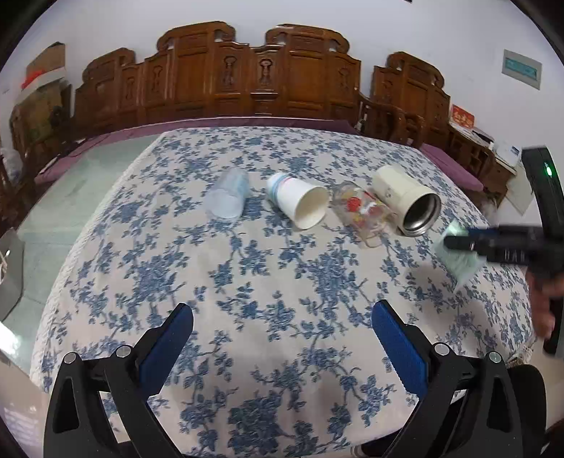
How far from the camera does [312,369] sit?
18.6cm

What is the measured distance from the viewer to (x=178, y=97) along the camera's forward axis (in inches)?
43.56

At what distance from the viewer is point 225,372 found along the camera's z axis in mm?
177

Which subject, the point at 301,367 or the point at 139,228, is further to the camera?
the point at 139,228

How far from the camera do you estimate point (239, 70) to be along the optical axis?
1076 millimetres

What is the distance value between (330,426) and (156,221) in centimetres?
36.7

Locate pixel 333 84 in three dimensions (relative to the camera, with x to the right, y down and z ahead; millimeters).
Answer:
(319, -915, 1148)

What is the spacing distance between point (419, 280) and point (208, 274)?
0.297 meters

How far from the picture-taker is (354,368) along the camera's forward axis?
0.613ft

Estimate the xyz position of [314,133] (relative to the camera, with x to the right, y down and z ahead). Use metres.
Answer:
(0.109, -0.321, 0.688)

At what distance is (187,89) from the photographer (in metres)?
1.092

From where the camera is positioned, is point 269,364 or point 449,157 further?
point 449,157

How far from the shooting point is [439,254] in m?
0.210

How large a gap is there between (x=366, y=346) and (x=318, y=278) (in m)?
0.104

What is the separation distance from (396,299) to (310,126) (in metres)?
1.073

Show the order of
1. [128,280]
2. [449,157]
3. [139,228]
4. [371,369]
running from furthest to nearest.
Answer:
1. [449,157]
2. [139,228]
3. [128,280]
4. [371,369]

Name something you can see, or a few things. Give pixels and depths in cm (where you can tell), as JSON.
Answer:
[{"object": "printed glass", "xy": [361, 212]}, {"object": "white paper cup", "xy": [302, 203], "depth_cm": 30.8}, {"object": "cream steel tumbler", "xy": [406, 202], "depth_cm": 31.1}, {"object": "blue floral cloth", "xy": [269, 284], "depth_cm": 25.9}, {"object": "clear blue cup", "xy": [228, 196]}]

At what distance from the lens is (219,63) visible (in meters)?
1.039
